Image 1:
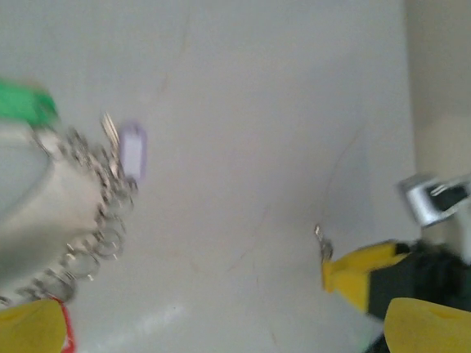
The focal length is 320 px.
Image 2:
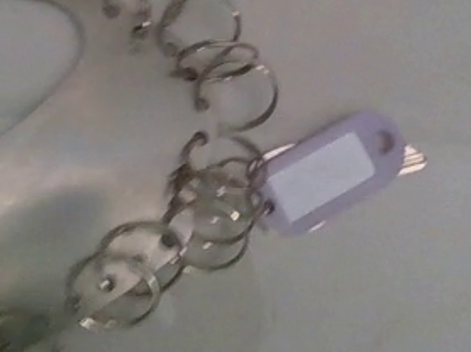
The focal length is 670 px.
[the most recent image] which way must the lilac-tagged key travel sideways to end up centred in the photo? Left
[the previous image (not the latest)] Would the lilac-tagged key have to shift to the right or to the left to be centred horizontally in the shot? Right
